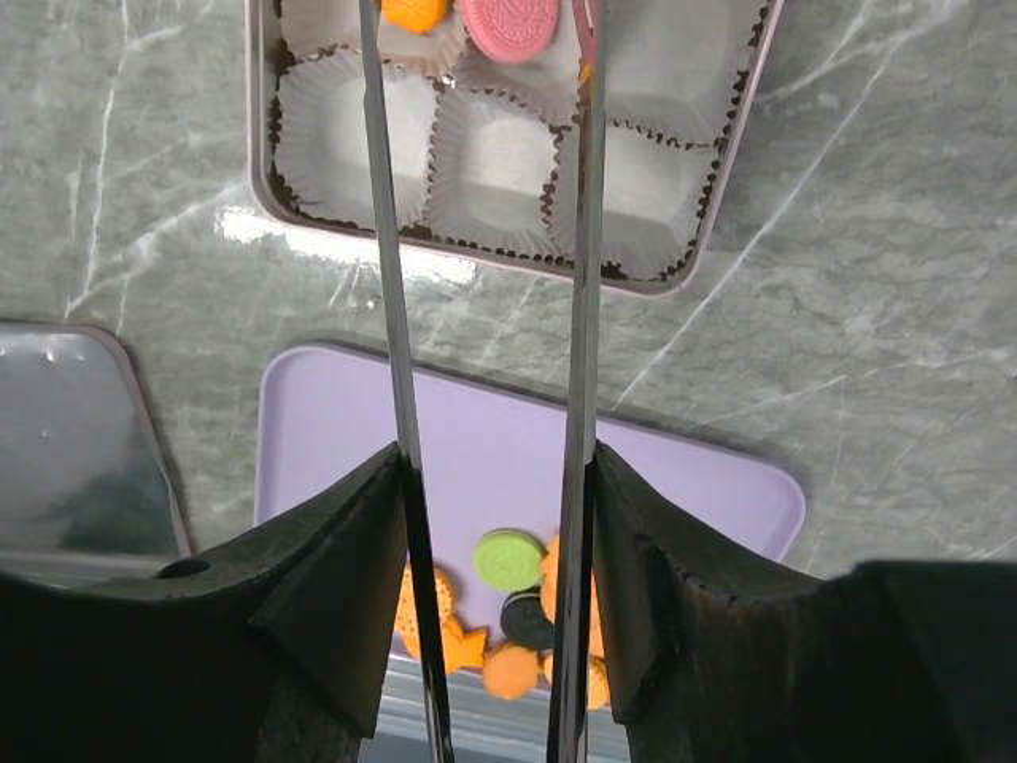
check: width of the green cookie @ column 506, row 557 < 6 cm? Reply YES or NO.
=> YES.
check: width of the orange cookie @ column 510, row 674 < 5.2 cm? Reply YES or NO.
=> YES.
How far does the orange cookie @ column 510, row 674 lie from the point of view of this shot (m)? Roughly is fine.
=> Approx. 0.41 m.
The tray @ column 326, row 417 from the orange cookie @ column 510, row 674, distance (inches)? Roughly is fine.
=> Approx. 8 in.
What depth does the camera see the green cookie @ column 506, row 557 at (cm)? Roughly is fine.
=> Approx. 38 cm.
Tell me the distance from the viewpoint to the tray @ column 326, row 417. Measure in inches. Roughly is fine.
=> Approx. 14 in.
